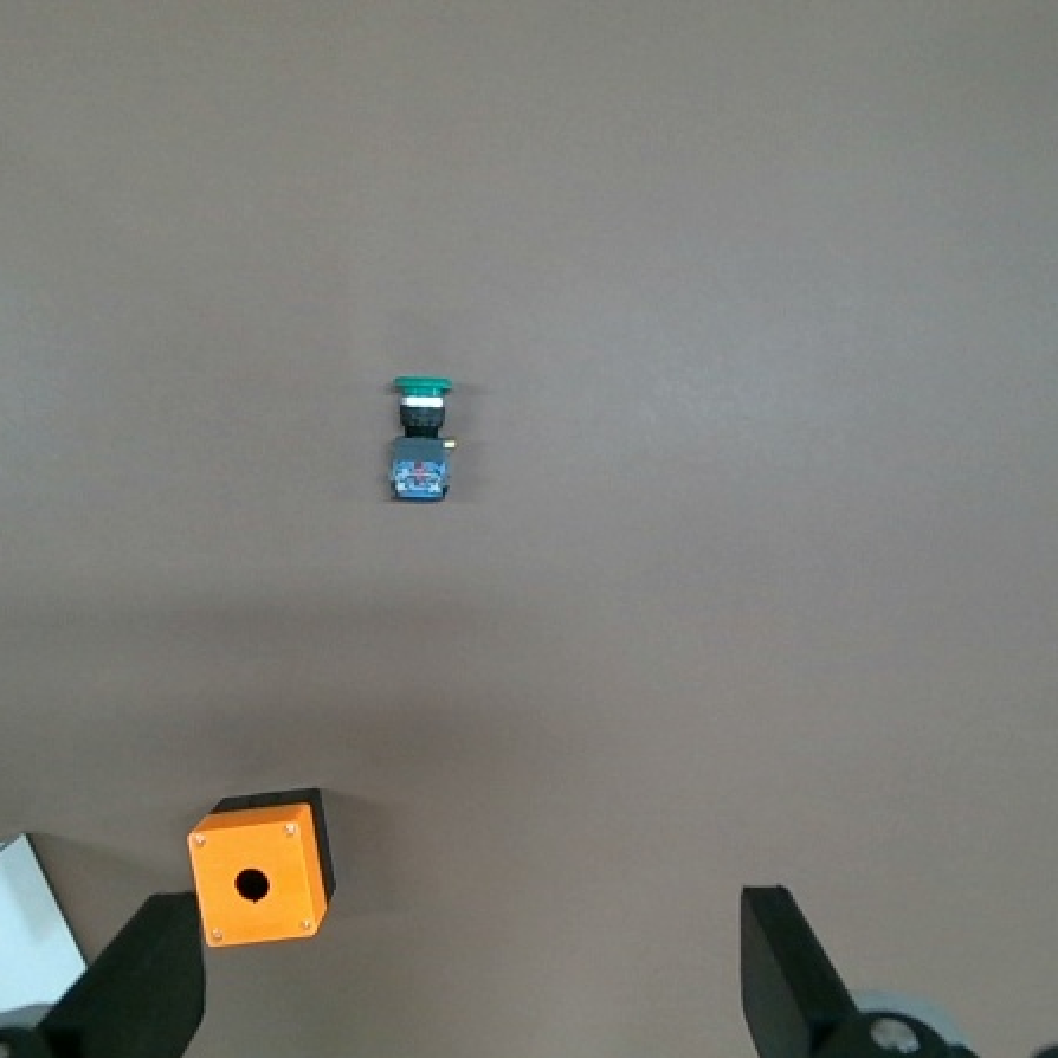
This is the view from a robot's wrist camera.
estimated width of the orange box = 3 inches.
